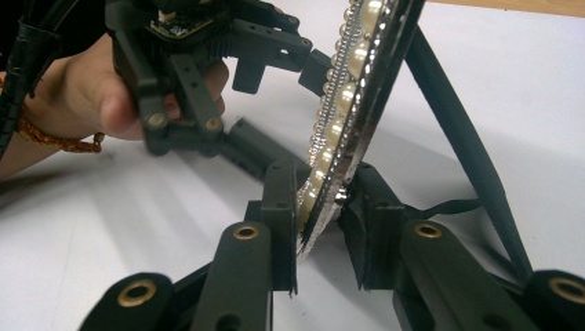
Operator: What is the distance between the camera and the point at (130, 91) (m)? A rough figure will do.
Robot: Maybe 0.16 m.
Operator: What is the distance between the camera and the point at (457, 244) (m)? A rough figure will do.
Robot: Maybe 0.06 m.
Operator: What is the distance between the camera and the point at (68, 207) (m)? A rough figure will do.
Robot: Maybe 0.23 m.
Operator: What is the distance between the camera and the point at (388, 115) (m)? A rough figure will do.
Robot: Maybe 0.23 m.
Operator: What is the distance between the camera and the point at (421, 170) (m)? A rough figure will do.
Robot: Maybe 0.19 m.
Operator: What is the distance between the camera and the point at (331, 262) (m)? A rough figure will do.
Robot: Maybe 0.16 m.
